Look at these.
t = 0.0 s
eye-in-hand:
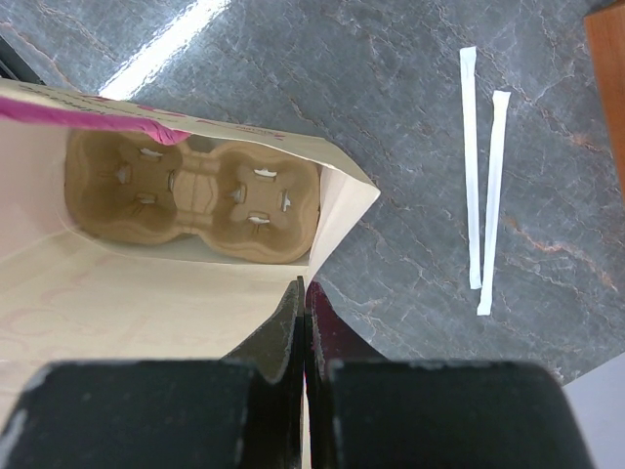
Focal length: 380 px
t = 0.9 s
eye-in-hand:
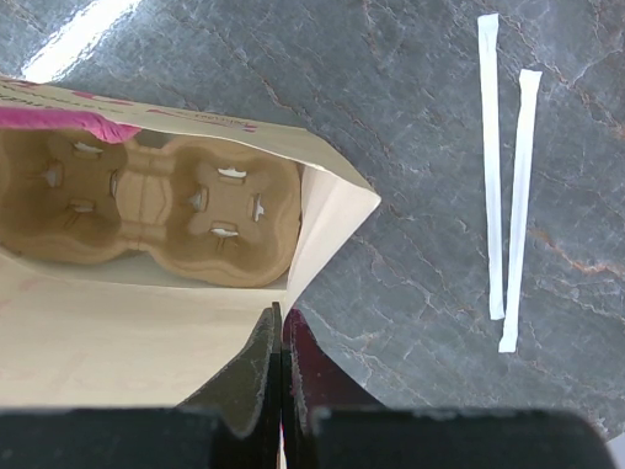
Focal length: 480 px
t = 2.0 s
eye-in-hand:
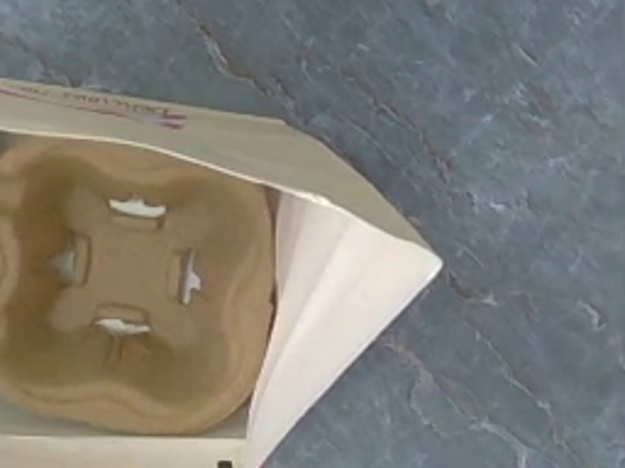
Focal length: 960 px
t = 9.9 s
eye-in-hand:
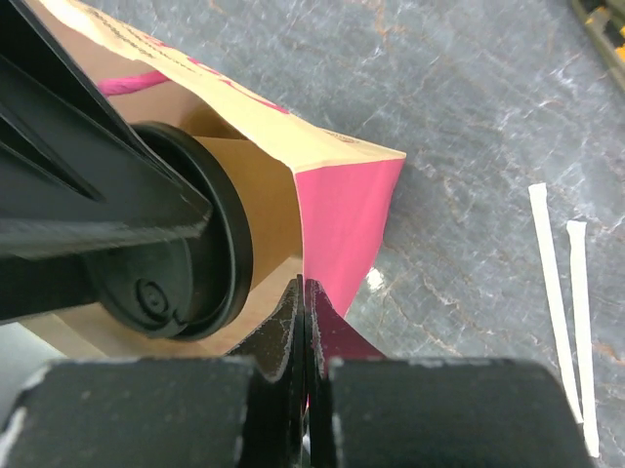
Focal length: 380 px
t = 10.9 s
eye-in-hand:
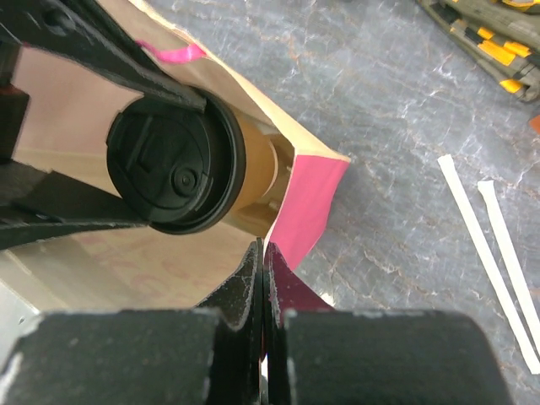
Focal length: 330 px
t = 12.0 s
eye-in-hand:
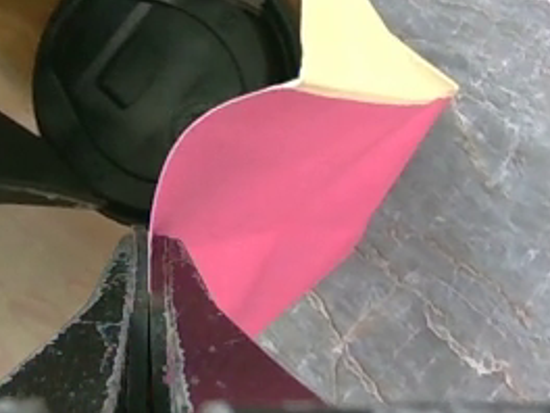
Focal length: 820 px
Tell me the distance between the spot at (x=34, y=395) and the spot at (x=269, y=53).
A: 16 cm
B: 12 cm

A

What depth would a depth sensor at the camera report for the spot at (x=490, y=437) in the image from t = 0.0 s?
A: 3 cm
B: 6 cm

A

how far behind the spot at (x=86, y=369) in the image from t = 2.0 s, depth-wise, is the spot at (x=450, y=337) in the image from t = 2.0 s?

6 cm

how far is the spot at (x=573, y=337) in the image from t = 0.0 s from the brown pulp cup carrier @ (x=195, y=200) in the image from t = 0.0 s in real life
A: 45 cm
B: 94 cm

A

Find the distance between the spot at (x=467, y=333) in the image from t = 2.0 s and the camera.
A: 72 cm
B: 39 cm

B

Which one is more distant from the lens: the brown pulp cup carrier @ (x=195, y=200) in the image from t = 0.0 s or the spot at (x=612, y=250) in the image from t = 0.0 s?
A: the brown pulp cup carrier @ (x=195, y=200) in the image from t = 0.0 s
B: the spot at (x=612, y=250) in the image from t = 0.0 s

B

